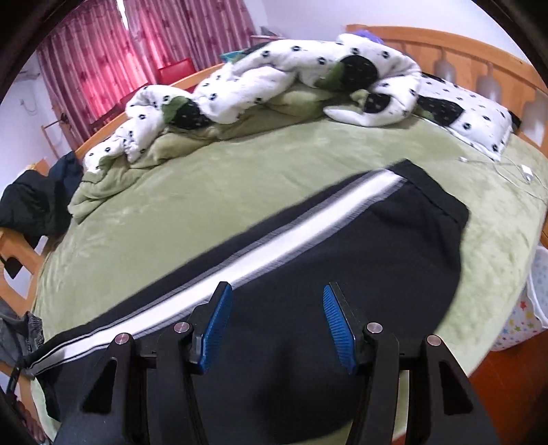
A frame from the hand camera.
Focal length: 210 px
The depth of the green bed at 223,171 is 0.500 m.
From the spot at 401,263 to the spot at 396,309 it is 0.059 m.
The depth at the spot at 437,331 is 0.171 m.
Out of the spot at 421,248 and the spot at 260,208, the one further from the camera is the spot at 260,208.
